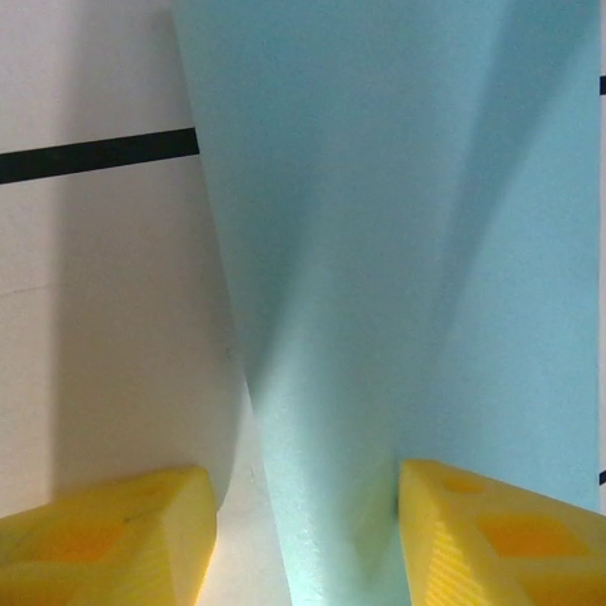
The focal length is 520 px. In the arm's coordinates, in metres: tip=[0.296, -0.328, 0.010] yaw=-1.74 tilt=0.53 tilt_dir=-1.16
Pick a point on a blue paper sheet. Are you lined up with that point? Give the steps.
Blue paper sheet: pixel (399, 136)
Spot straight below the gripper: (289, 474)
Gap right in the picture ≈ 0.021 m
Gap up in the picture ≈ 0.061 m
Picture right, in the arm's axes = (cos(yaw), sin(yaw)) = (cos(-1.74), sin(-1.74)) = (-0.168, -0.986)
Picture up, in the arm's axes = (-sin(yaw), cos(yaw)) = (0.986, -0.168)
Move = gap right × picture right + gap up × picture up = 0.021 × (-0.168, -0.986) + 0.061 × (0.986, -0.168) = (0.057, -0.031) m
Goal = tip + move = (0.296, -0.328) + (0.057, -0.031) = (0.353, -0.359) m
Length of the move = √(0.057² + (-0.031)²) = 0.065 m
Lined up (within 0.02 m)? 0.065 ≥ 0.02, so no
